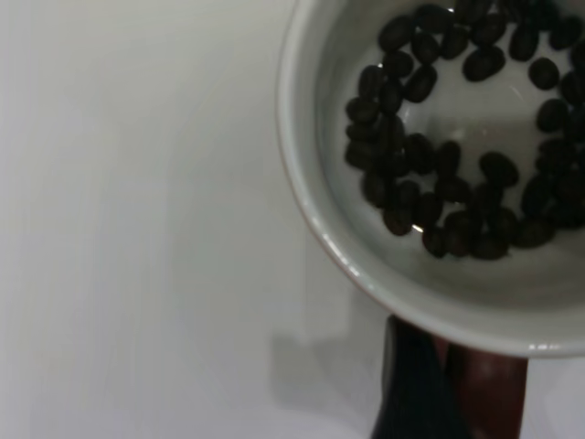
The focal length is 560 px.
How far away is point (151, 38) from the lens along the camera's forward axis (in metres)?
0.161

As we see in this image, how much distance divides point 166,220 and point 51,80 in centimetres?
5.4

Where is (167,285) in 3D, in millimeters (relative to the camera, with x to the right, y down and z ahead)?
(-39, 18, 165)

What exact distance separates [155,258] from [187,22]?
0.068m

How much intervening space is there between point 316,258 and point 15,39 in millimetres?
111

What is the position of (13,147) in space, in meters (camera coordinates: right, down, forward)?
(-0.086, -0.024, 0.172)

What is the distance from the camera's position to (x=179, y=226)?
0.535ft

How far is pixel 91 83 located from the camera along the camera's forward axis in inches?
6.51

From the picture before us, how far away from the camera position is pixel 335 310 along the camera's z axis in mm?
156

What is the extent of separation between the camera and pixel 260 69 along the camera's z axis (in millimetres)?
155

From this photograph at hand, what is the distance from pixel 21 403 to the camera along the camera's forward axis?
17.8cm

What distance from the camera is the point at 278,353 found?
15.7 centimetres

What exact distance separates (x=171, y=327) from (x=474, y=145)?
98 millimetres

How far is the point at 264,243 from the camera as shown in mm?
159

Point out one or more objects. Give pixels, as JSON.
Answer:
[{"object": "red cup", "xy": [430, 301]}]
